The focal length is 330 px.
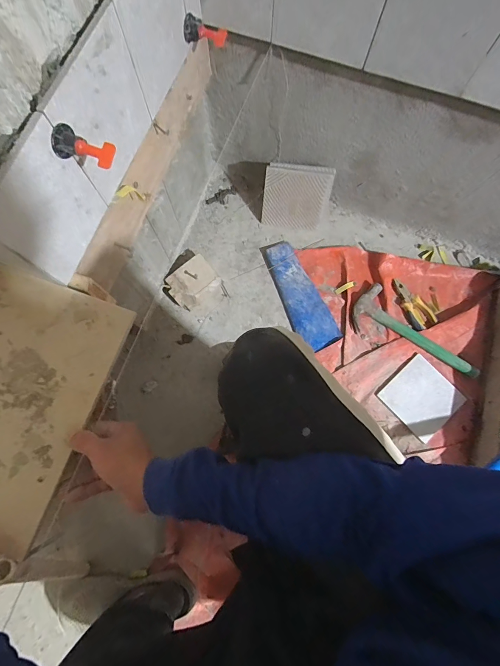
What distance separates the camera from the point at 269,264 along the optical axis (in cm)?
84.0

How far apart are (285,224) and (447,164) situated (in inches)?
14.17

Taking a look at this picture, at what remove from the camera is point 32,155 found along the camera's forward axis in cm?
31.2

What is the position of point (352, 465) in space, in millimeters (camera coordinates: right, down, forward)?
(93, 120, 298)

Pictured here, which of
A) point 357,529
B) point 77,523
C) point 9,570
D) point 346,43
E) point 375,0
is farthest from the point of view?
point 77,523

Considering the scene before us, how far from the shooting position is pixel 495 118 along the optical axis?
0.52 meters

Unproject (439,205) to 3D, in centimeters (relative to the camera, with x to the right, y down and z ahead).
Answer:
(42.9, -29.0, 74.4)

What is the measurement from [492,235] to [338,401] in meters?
0.70

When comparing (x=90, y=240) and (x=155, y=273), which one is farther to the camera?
(x=155, y=273)

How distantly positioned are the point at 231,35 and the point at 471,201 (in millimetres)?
568

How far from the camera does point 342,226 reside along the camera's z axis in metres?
0.86

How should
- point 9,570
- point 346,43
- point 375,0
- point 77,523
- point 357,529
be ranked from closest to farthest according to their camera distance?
1. point 357,529
2. point 9,570
3. point 375,0
4. point 346,43
5. point 77,523

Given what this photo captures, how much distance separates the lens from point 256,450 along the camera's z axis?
1.057ft

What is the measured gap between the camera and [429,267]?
2.682ft

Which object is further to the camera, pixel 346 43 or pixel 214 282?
pixel 214 282

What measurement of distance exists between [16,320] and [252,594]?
45.3 cm

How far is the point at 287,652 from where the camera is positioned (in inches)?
14.54

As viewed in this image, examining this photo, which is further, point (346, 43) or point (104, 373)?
point (346, 43)

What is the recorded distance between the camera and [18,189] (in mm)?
310

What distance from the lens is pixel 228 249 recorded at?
2.783 feet

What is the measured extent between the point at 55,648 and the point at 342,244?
110.5 centimetres

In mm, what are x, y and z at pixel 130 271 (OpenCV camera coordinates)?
(-227, -118, 626)

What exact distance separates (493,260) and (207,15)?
0.81 meters
